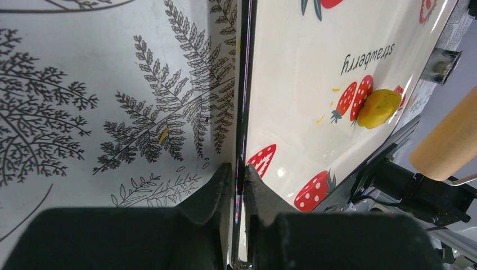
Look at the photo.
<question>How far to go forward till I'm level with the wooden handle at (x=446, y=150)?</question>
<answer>2.2 in.</answer>
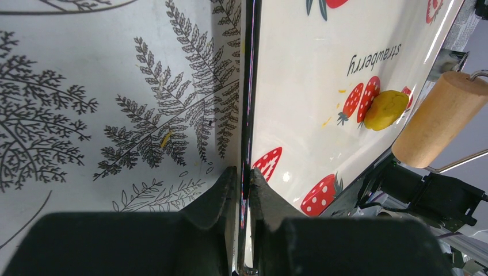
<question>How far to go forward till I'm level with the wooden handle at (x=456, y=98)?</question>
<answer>3.2 in.</answer>
